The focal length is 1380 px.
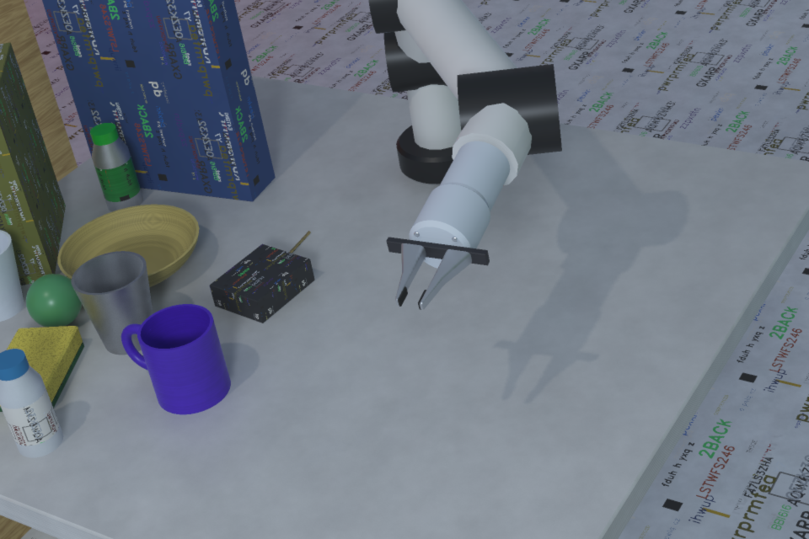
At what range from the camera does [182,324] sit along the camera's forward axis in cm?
132.6

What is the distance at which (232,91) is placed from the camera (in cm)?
153.7

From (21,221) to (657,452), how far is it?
0.73m

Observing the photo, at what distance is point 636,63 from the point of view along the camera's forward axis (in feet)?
11.03

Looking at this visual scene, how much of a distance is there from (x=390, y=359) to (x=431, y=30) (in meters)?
0.32

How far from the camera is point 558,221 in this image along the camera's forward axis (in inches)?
58.17

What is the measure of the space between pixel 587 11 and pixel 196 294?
2397 millimetres

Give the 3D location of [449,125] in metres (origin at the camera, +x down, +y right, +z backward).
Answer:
(-0.163, 0.051, -1.558)

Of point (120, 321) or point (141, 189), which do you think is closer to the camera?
point (120, 321)

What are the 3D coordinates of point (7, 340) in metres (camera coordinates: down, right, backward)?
(0.074, -0.415, -1.446)

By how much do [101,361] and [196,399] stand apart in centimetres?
15.1

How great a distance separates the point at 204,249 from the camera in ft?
5.04

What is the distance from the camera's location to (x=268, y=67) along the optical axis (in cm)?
364.9

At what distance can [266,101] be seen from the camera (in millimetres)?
1816

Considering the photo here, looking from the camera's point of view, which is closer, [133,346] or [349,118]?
[133,346]

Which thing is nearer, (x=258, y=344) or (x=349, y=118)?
(x=258, y=344)

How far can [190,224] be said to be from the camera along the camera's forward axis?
152.7cm
